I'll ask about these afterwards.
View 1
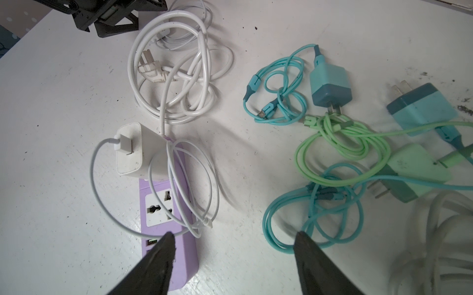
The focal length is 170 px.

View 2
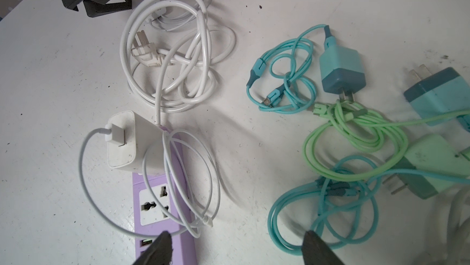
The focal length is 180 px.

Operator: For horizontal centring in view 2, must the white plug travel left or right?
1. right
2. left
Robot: 1.
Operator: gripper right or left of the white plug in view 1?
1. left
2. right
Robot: 2.
